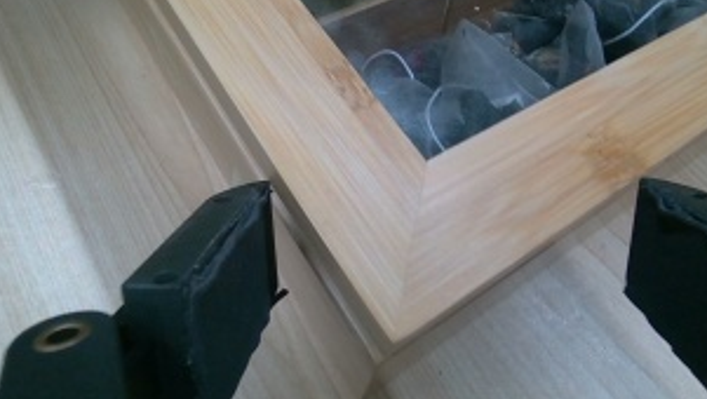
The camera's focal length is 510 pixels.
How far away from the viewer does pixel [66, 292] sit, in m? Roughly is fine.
I'd estimate 0.18 meters.
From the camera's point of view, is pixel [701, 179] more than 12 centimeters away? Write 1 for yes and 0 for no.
1
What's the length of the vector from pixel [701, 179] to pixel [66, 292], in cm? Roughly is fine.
That's roughly 24 centimeters.
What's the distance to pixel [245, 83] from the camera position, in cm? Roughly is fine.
Approximately 10 centimeters.
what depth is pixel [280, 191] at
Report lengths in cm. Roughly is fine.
It's 9 centimeters away.
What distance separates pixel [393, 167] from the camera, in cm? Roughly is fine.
Roughly 9 centimeters from the viewpoint.
